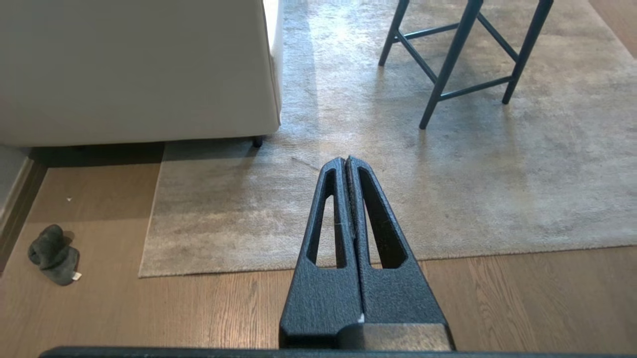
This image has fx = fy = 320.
Operator: Estimate depth: the spot at pixel column 585, row 23. I need it in cm.
Robot: 150.9 centimetres
Operator: From the camera's point of view, how much farther is the spot at pixel column 436, row 191 than the spot at pixel column 175, row 39 (cm)?
Robot: 38.8 centimetres
Operator: From the camera, how far is the small dark cloth at column 53, row 255 (cm)?
Robot: 92.9 centimetres
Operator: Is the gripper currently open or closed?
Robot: The gripper is closed.
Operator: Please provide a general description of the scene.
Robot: The photo looks down on an indoor space with a wooden floor and a mottled grey and beige rug. A light-coloured piece of upholstered furniture stands at the upper left, and the dark legs of a stool or similar furniture are visible at the upper right. A small, dark, crumpled item lies on the wooden floor at the left, and a black gripper extends into the view from the bottom.
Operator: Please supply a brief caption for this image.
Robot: A black robotic gripper above a wooden floor and rug, with furniture nearby.
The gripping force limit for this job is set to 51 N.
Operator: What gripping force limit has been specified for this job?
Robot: The specified gripping force limit is 51 N.
